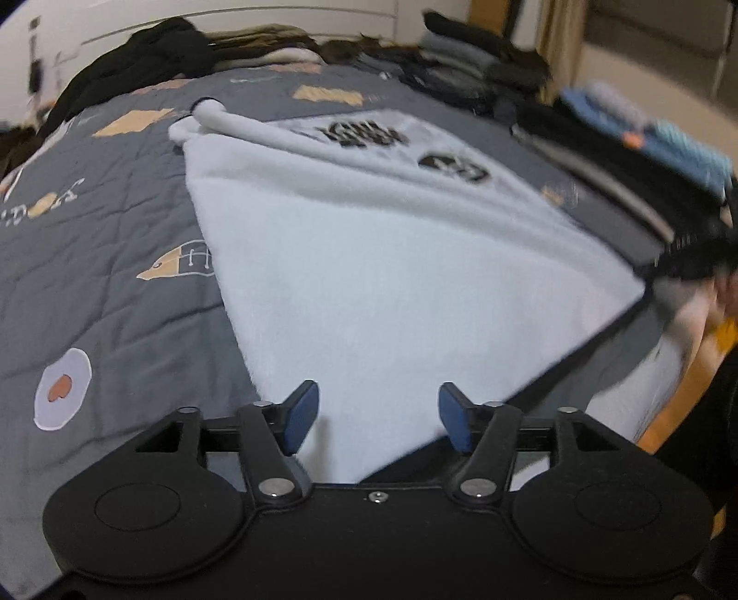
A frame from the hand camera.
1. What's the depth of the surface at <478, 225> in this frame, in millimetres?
Depth: 343 millimetres.
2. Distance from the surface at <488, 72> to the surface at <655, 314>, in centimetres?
roughly 76.1 centimetres
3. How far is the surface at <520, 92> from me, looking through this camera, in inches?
It's roughly 32.7 inches from the lens.
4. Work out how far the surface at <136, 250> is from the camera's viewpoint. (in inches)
Maybe 10.7 inches.
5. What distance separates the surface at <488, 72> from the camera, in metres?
I'd say 0.739 metres.
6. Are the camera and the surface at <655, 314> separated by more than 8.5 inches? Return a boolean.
true
